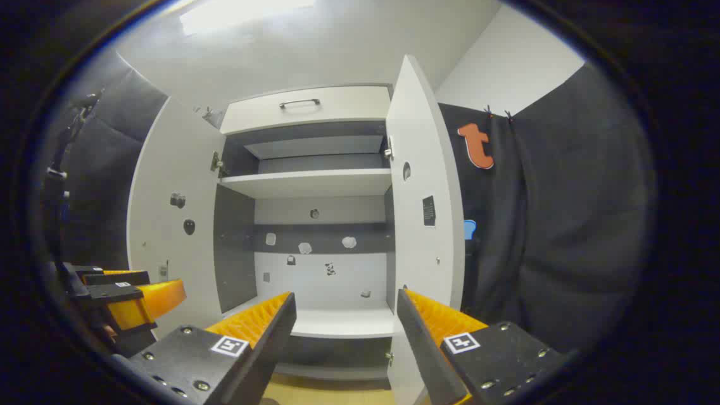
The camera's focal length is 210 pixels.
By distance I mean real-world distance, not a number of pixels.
What distance separates the point at (x=497, y=226) from the point at (x=503, y=242)? Roughly is fine. 83 millimetres
Which of the point at (x=439, y=178) and the point at (x=228, y=179) is the camera farther from? the point at (x=228, y=179)
Does the camera see the point at (x=442, y=87) at a greater distance than the point at (x=503, y=242)? yes
How far into the scene is the point at (x=261, y=273), counting from the camera? Roughly is fine. 654 millimetres
What's the depth of the point at (x=497, y=226) in this frame? Roughly is fine. 729 millimetres
Find the depth of the point at (x=347, y=159). Roughly is fine. 748 millimetres
